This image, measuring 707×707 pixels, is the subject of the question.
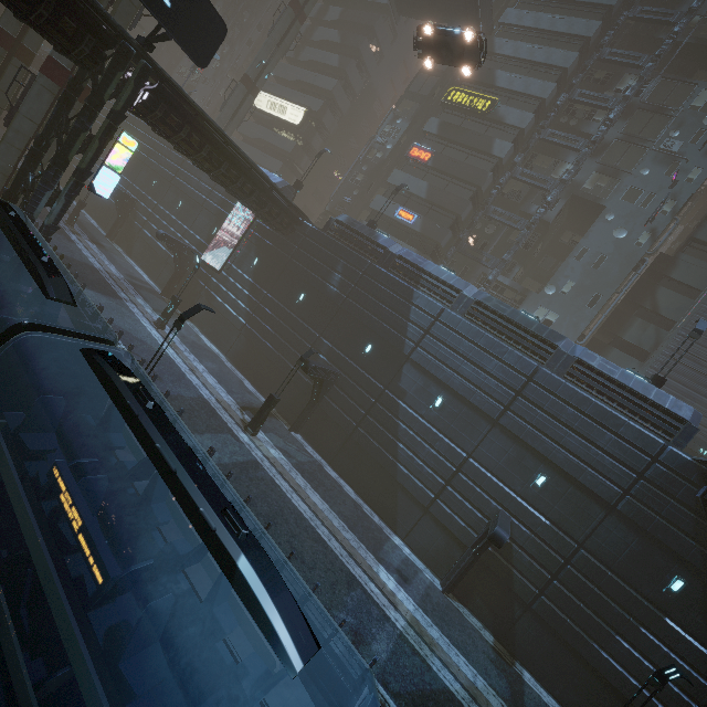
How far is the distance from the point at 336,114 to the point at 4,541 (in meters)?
53.9

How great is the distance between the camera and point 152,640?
14.6 feet

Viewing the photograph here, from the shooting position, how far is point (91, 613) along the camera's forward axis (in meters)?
4.63

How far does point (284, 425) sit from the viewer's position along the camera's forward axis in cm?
2292

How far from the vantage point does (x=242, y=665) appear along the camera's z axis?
194 inches

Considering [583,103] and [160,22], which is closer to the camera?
[160,22]

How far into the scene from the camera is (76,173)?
15922 millimetres

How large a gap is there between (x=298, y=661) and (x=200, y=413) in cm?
1543

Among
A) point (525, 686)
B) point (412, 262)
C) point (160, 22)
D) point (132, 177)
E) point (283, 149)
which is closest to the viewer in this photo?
point (160, 22)

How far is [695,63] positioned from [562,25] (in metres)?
11.7

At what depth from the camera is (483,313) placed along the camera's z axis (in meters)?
20.5

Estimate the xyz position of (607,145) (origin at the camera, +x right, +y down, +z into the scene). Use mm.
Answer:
(21975, -18049, 30641)

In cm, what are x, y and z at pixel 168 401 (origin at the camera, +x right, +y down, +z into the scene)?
(-878, 228, 1677)

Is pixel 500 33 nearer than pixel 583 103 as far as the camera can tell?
No

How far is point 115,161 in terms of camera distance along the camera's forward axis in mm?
16766

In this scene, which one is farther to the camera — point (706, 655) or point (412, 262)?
point (412, 262)

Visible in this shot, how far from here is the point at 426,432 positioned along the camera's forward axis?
19.8 metres

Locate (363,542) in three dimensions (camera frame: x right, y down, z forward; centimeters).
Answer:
(50, 900, 1680)

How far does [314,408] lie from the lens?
2272cm

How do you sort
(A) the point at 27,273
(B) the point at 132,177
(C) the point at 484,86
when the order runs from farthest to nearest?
1. (B) the point at 132,177
2. (C) the point at 484,86
3. (A) the point at 27,273

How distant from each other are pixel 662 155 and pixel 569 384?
1005 inches

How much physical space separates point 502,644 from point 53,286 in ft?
73.1

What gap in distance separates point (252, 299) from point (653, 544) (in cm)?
2677
